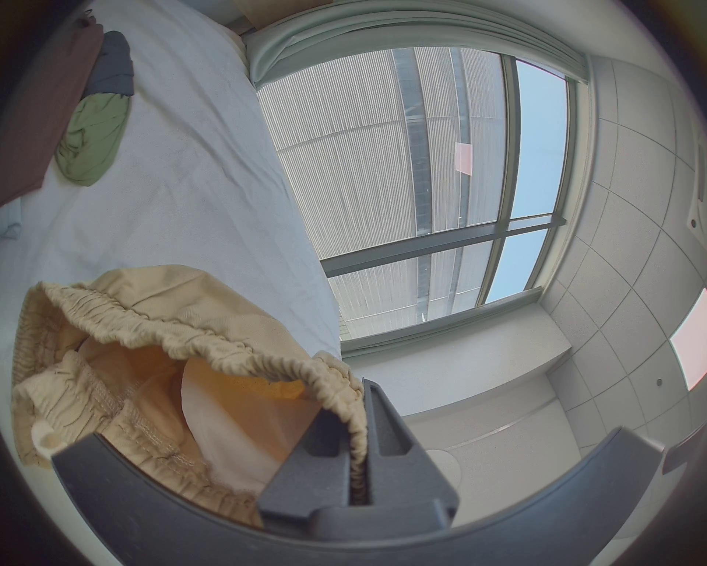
proximity winner point (448, 410) vs point (294, 113):
Point (294, 113)
distant one of point (523, 342), point (342, 142):
Point (523, 342)
camera-to-point (436, 342) distance:
198.9 centimetres
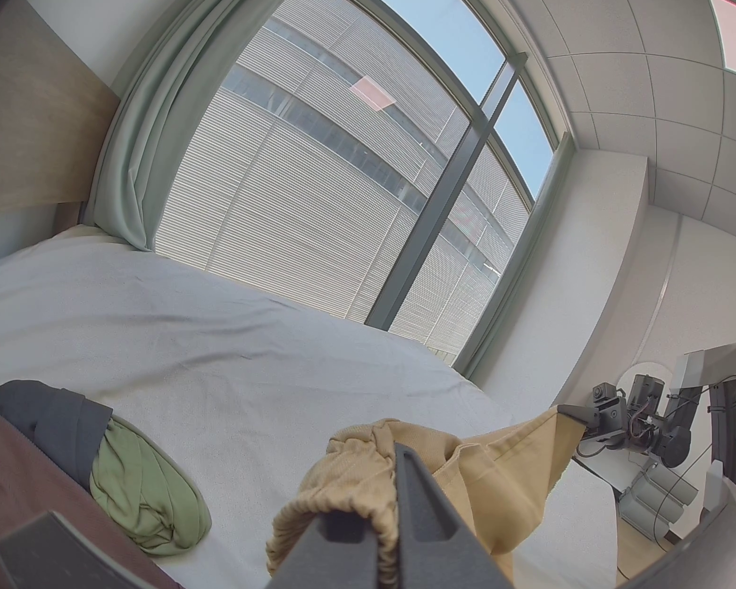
proximity winner point (270, 370) vs point (522, 146):
Point (270, 370)
distant one of point (199, 428), point (163, 253):
Point (163, 253)
camera-to-point (509, 169) distance:
177.7 centimetres
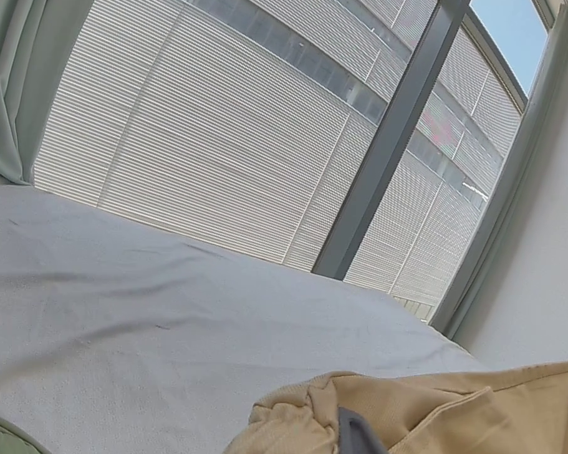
proximity winner point (239, 307) vs point (548, 181):
Point (239, 307)
distant one of point (302, 330), point (326, 279):
Point (326, 279)
camera-to-point (65, 167) distance:
96.1 centimetres
